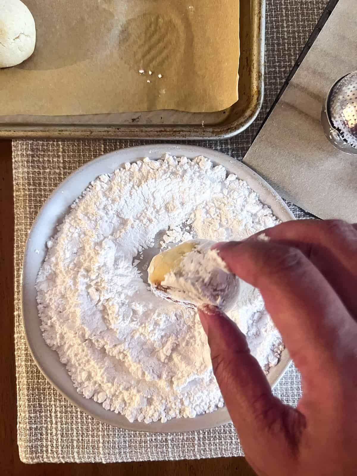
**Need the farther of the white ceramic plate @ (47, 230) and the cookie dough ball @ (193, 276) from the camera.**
It would be the white ceramic plate.

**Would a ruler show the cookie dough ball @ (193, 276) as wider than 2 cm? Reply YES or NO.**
YES.

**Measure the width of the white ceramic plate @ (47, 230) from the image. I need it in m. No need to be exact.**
0.19 m

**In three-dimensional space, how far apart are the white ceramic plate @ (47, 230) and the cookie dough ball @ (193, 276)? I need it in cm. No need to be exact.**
About 11 cm apart.

